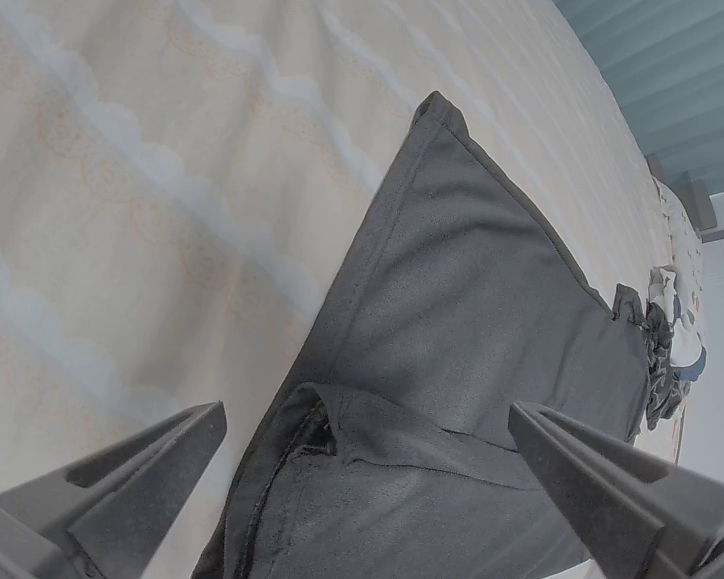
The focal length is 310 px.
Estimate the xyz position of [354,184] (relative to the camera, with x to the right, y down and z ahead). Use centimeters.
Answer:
(-0.4, -5.5, 15.5)

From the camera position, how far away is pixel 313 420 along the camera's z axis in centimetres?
12.6

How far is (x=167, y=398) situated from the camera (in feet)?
0.33

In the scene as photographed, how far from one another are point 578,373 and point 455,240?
0.704ft

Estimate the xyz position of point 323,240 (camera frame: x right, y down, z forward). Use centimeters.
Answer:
(-1.8, -2.3, 14.2)

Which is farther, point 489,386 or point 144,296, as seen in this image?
point 489,386

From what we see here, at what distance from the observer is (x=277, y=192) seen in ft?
0.43

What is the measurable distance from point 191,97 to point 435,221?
0.14 meters

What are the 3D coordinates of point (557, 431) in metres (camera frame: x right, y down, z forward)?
(0.052, 0.039, 0.071)

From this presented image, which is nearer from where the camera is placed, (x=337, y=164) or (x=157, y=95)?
(x=157, y=95)

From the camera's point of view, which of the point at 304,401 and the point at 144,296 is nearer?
the point at 144,296

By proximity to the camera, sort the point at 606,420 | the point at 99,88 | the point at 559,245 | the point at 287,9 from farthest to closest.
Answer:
1. the point at 606,420
2. the point at 559,245
3. the point at 287,9
4. the point at 99,88

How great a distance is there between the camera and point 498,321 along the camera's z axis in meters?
0.20

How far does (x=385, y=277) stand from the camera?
0.15 m

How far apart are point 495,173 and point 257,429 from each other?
0.23 meters

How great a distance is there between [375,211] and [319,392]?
92 millimetres

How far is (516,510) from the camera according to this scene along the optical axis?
0.669 ft

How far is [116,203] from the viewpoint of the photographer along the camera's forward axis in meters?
0.10

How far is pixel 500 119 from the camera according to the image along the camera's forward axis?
254mm

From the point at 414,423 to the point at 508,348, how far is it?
0.311 feet

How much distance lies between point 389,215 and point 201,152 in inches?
3.81

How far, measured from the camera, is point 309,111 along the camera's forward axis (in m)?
0.14

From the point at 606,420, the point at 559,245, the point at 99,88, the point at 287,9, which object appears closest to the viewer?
the point at 99,88
